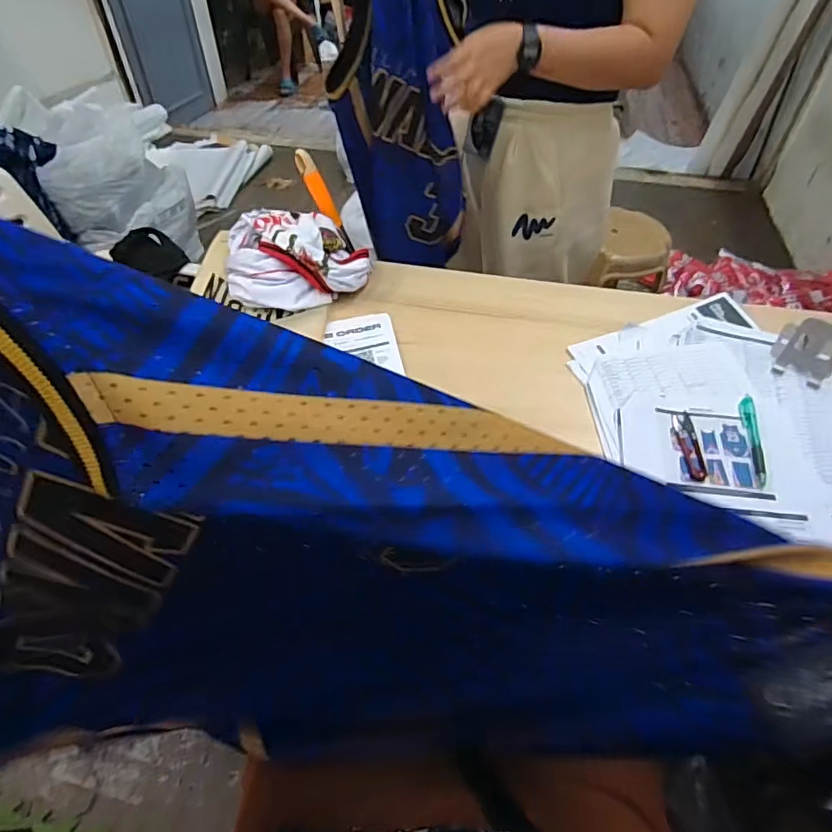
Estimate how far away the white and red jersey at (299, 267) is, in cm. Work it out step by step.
Edge pixels: (226, 262), (372, 262)
True size across the line of sight ≈ 24.1 cm
Size in pixels = 372 - 226 = 146 px
Focal length ≈ 520 px
Depth = focal length × true size / size in pixels = 520 × 24.1 / 146 = 85.8 cm
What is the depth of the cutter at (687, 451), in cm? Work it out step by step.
Edge pixels: (678, 412), (699, 482)
True size across the line of sight ≈ 9.1 cm
Size in pixels = √((699 - 678)² + (482 - 412)²) = 73 px
Depth = focal length × true size / size in pixels = 520 × 9.1 / 73 = 64.8 cm
